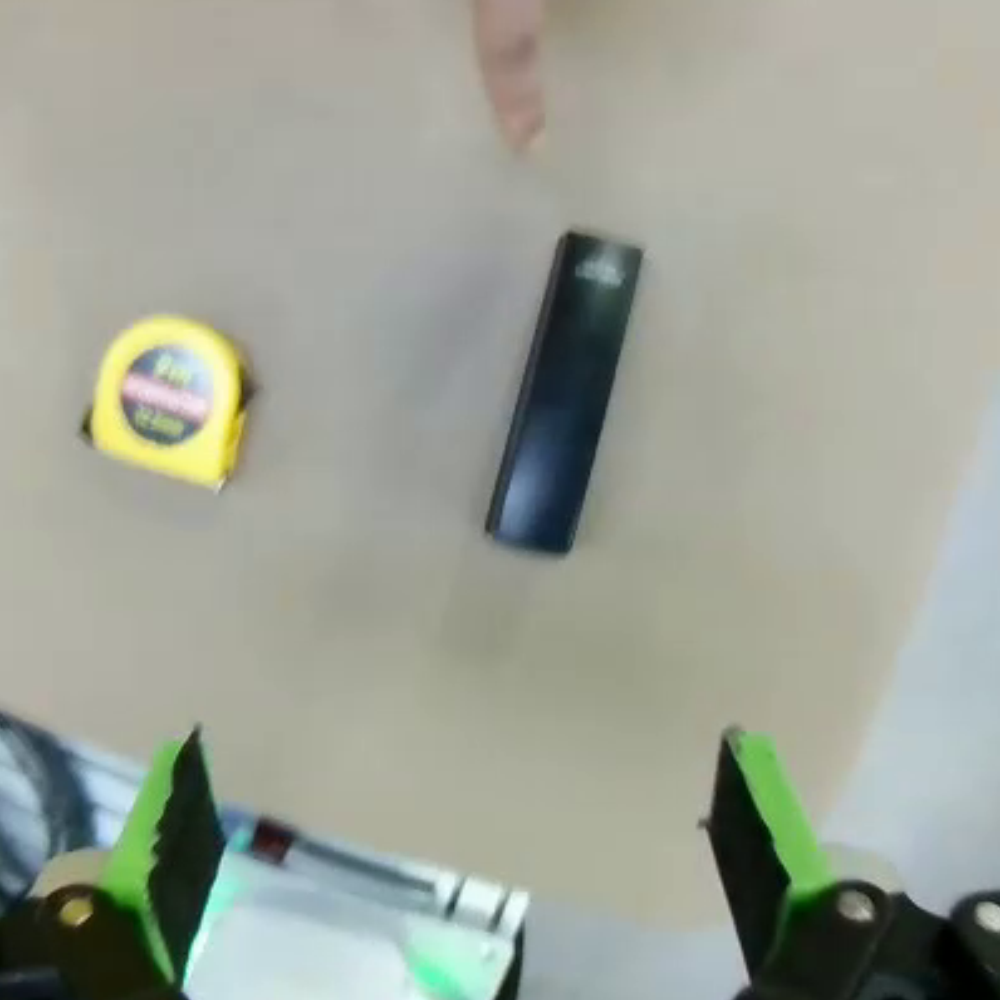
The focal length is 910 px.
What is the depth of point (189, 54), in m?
0.34
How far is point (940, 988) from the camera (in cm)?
8.4
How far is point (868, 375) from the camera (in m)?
0.34
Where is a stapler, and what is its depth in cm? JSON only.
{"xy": [561, 385], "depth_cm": 30.8}
